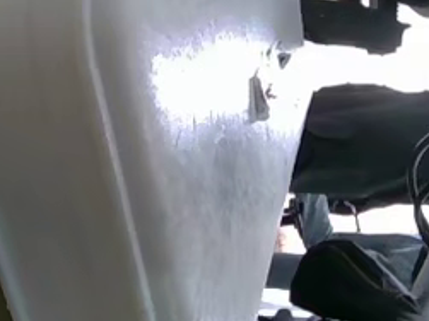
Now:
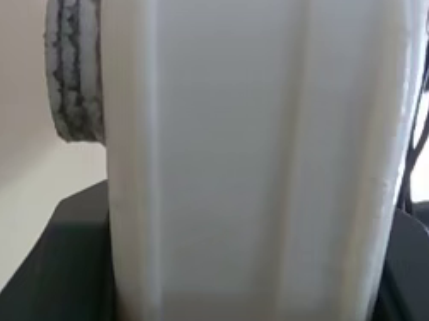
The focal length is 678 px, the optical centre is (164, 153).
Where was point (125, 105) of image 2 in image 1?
moved
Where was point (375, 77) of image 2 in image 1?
moved
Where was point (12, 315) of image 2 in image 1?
on the gripper
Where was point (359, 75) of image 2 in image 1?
moved
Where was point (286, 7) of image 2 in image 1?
moved
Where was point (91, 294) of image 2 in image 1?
on the gripper
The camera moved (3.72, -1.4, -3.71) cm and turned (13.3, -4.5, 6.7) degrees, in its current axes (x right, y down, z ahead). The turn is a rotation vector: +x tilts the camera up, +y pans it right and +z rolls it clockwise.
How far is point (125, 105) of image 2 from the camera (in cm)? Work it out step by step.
In image 1: it moved, so can't triangulate
Depth by eye ≈ 5.9 cm
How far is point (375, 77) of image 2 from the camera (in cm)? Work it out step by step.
In image 1: it moved, so can't triangulate
Depth by eye ≈ 5.7 cm
